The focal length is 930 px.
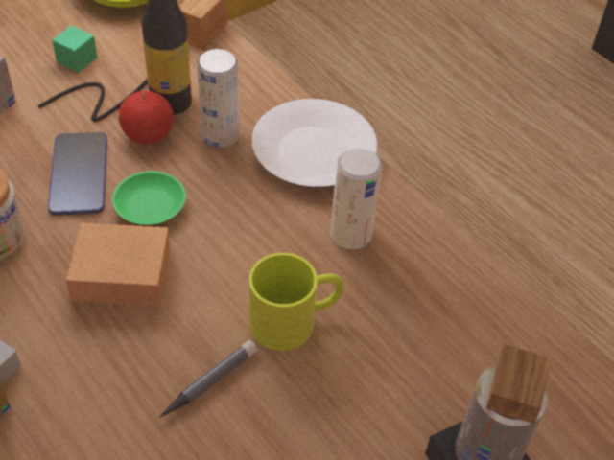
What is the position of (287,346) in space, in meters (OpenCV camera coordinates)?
(-0.022, 0.133, 1.058)

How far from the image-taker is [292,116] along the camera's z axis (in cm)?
130.2

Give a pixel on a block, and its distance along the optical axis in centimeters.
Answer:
[75, 49], 133.0 centimeters

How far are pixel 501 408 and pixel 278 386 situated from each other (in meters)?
0.289

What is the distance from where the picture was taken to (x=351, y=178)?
3.497 ft

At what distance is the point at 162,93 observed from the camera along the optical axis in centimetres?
128.2

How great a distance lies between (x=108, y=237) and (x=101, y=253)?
0.026m

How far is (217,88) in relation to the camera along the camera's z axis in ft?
3.896

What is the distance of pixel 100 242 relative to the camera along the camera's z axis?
110.2 cm

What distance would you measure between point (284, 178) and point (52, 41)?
16.56 inches

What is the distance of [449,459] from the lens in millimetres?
939

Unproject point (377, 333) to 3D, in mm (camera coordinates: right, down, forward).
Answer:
(83, 121, 1085)

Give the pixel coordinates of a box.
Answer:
(119, 264)

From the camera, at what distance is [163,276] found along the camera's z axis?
3.630 feet

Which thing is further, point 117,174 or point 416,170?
point 416,170

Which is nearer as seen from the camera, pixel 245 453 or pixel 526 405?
pixel 526 405

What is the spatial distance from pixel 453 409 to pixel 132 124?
55.7 cm

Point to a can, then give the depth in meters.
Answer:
(355, 197), 1.088 meters

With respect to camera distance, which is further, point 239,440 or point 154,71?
point 154,71

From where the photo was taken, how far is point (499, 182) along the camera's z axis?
2534mm
